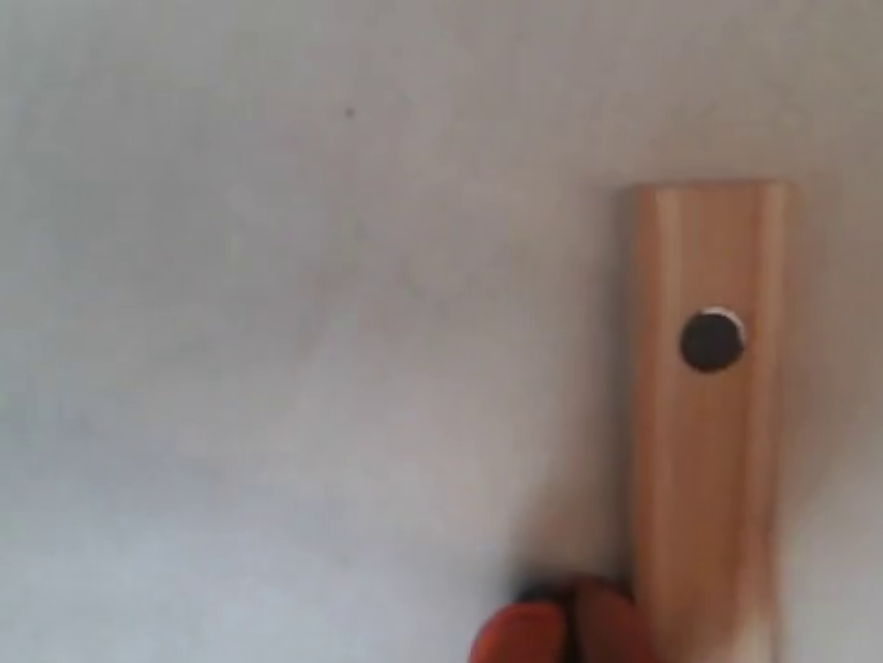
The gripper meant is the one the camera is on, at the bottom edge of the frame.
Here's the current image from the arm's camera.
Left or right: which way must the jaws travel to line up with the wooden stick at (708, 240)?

right

